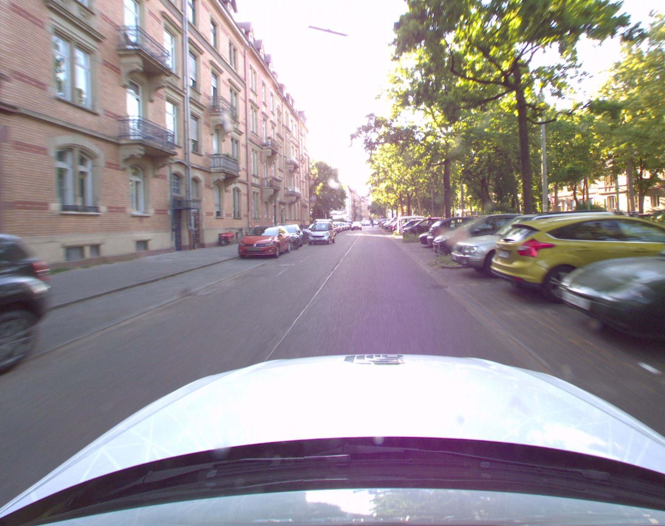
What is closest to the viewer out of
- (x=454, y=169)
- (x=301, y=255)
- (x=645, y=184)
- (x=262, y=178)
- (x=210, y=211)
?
(x=301, y=255)

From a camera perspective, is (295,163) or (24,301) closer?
(24,301)

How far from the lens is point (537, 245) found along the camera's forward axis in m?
5.92

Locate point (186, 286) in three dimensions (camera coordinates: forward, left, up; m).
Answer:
(9.88, 3.68, -0.54)

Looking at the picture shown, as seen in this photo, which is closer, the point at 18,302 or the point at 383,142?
the point at 18,302

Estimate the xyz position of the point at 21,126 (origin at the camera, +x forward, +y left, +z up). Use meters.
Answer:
(10.86, 8.79, 3.89)

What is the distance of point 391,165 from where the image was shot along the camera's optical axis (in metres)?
33.8

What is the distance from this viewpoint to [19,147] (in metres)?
10.8

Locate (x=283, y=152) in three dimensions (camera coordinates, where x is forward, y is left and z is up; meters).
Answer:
(41.22, 5.44, 12.62)

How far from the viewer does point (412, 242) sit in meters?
22.3

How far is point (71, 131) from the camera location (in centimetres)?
1252

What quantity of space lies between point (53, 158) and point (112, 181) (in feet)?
8.33

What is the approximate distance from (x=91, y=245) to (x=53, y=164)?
2932 millimetres

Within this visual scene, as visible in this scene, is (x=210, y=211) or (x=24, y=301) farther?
(x=210, y=211)

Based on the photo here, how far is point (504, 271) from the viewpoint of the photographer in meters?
6.42

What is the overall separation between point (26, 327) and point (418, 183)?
37.1 metres

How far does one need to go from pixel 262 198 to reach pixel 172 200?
49.6 ft

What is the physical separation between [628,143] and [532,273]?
16026mm

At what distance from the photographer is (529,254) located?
589cm

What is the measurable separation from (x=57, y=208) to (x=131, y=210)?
355 cm

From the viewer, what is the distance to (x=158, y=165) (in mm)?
16918

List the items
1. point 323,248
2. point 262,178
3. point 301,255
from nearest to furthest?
point 301,255
point 323,248
point 262,178

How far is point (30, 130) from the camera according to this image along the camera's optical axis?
11.2 meters
